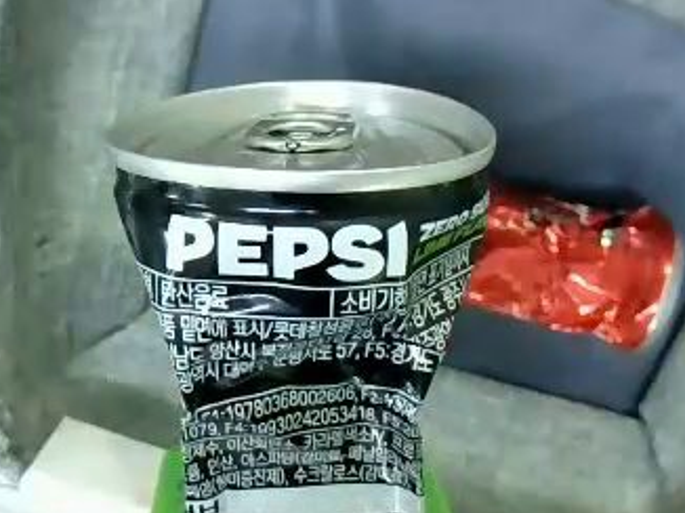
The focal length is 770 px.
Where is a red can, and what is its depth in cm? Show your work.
Location: (566, 272)
Opposite edges: (559, 331), (591, 206)
Apparent size = sqrt((591 - 559)^2 + (331 - 206)^2) = 129 px
True size ≈ 4.3 cm
Distance from the camera = focal length * true size / apparent size = 770 * 4.3 / 129 = 25.7 cm
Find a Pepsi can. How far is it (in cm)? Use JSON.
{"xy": [299, 404], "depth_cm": 11.9}
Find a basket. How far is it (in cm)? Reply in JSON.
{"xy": [91, 112], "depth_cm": 24.9}
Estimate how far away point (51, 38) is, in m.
0.218
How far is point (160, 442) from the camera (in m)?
0.278
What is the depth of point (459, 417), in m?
0.305
